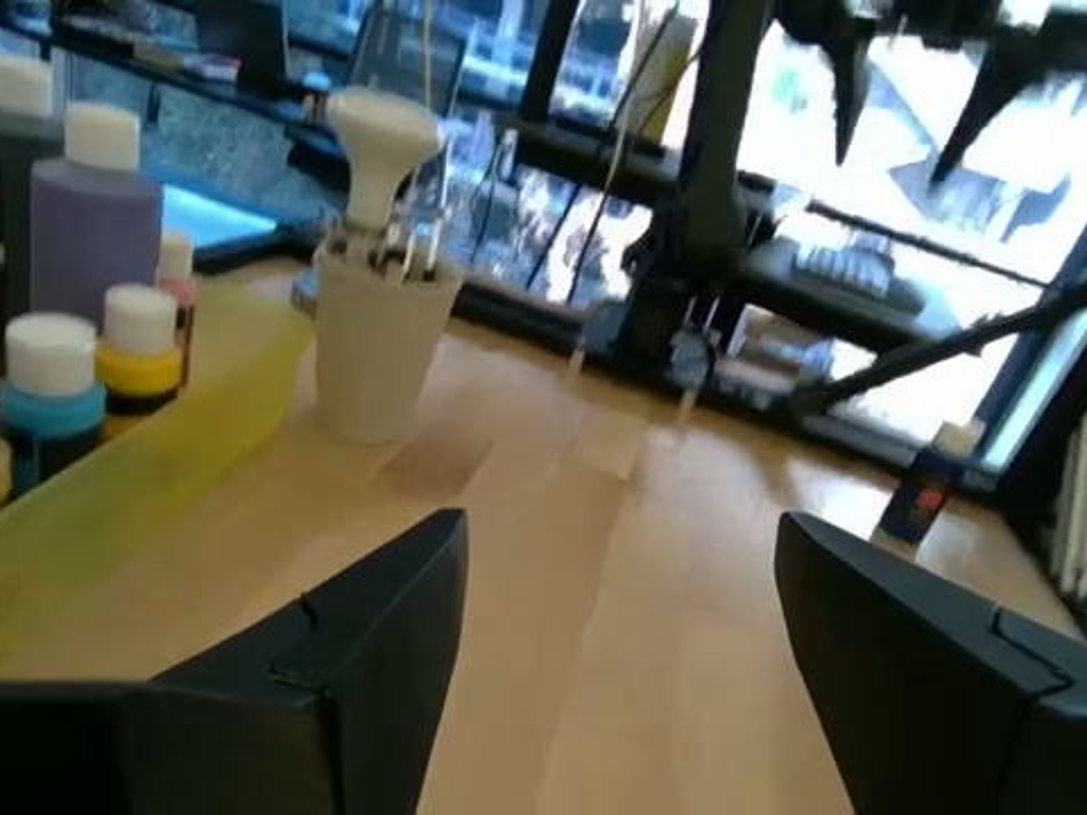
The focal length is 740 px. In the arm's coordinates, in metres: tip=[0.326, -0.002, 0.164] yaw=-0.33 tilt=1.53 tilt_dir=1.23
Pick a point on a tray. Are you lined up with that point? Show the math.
Tray: at (161, 442)
Going straight down, the gripper lands: below the image
Offset right in the image ≈ -0.143 m
Offset up in the image ≈ 0.180 m
Image right, in the arm's axes = (cos(yaw), sin(yaw)) = (cos(-0.33), sin(-0.33)) = (0.946, -0.324)
Image up, in the arm's axes = (-sin(yaw), cos(yaw)) = (0.324, 0.946)
Move = offset right × image right + offset up × image up = -0.143 × (0.946, -0.324) + 0.180 × (0.324, 0.946) = (-0.077, 0.217) m
Target = tip + move = (0.326, -0.002) + (-0.077, 0.217) = (0.249, 0.215) m
Distance to move = √((-0.077)² + 0.217²) = 0.230 m
Lined up (within 0.02 m)? 0.230 ≥ 0.02, so no
